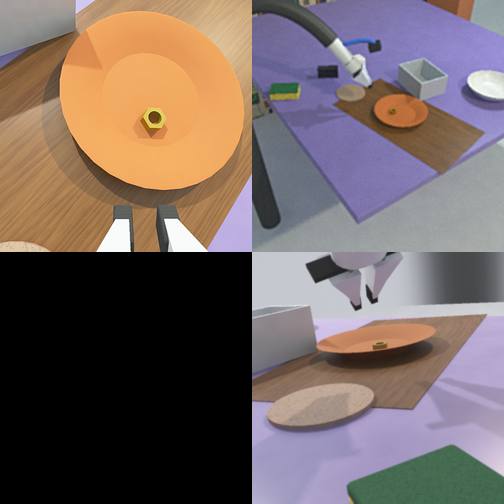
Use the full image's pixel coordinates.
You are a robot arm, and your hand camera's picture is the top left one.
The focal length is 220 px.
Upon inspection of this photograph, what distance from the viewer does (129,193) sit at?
0.19 meters

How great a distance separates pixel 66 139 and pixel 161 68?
0.12 metres

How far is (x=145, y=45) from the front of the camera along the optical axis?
0.743 feet

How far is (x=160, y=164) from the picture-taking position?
19.0cm

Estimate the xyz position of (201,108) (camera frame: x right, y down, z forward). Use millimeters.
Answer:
(76, -17, 222)

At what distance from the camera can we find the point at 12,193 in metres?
0.17

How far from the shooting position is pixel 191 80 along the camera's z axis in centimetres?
23.1

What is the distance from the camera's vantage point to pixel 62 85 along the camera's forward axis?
0.18 metres

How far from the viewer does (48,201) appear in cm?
17.2

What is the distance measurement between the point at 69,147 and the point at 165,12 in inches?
7.47

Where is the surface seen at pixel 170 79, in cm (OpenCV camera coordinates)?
(4.6, -4.8, 22.5)

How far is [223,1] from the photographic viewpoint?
0.28m

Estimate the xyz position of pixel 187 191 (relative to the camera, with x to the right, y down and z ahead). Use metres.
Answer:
(0.056, 0.060, 0.200)

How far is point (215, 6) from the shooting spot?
0.28 meters

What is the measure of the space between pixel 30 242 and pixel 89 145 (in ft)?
0.28
